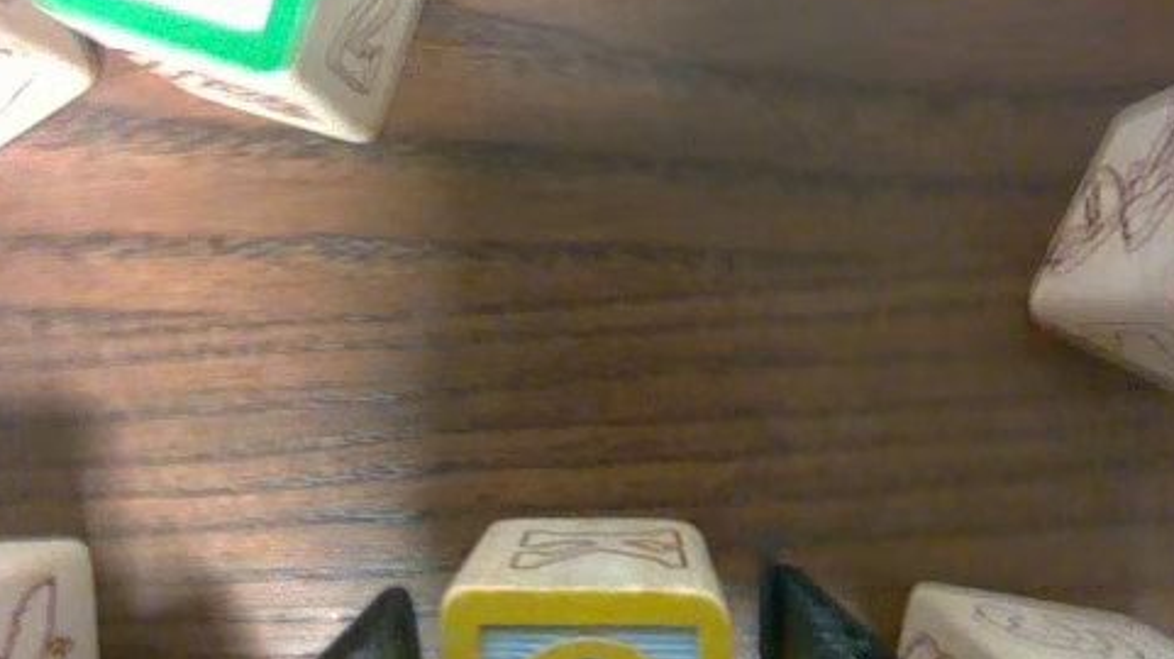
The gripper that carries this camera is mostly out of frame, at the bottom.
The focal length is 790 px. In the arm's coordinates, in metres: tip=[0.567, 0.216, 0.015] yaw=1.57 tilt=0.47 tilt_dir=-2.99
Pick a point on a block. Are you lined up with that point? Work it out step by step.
Block: pixel (587, 616)
Going straight down, the gripper lands at: (569, 647)
Offset right in the picture: about 0.003 m
Offset up in the picture: about 0.008 m
Picture right, in the arm's axes = (cos(yaw), sin(yaw)) = (cos(1.57), sin(1.57)) = (0.001, 1.000)
Picture up, in the arm's axes = (-sin(yaw), cos(yaw)) = (-1.000, 0.001)
Move = offset right * picture right + offset up * picture up = 0.003 * (0.001, 1.000) + 0.008 * (-1.000, 0.001) = (-0.008, 0.003) m
New position = tip + move = (0.567, 0.216) + (-0.008, 0.003) = (0.559, 0.219) m
Length of the move = sqrt((-0.008)^2 + 0.003^2) = 0.009 m
Lined up (within 0.02 m)? 0.009 < 0.02, so yes
